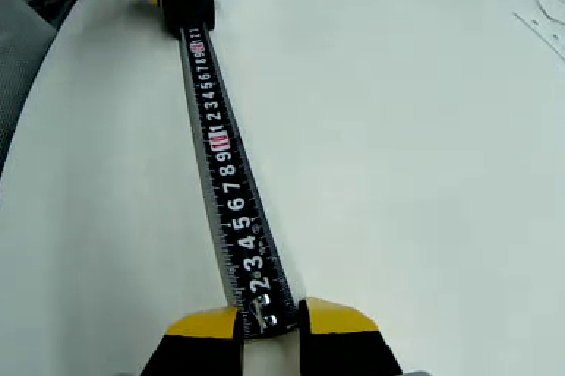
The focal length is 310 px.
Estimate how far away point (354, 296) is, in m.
0.127
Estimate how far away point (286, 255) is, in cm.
14.1
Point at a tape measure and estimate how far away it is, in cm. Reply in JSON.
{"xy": [245, 246], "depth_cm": 13.4}
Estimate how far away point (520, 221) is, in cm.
13.4
